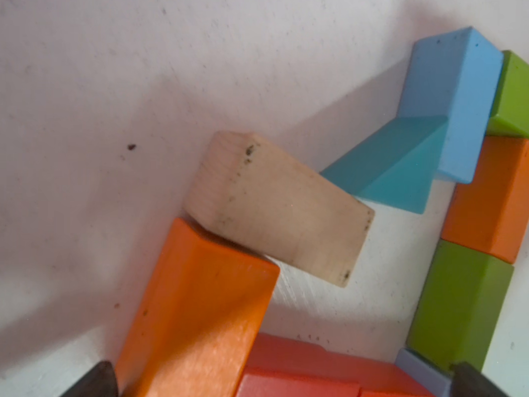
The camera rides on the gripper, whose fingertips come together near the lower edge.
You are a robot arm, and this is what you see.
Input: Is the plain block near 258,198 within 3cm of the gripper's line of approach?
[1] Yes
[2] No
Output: 2
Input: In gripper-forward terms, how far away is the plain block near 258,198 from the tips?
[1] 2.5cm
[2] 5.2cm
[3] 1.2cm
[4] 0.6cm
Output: 1
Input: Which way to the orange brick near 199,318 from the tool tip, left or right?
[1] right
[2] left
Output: 2
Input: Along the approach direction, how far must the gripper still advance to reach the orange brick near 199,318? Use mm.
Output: 7mm
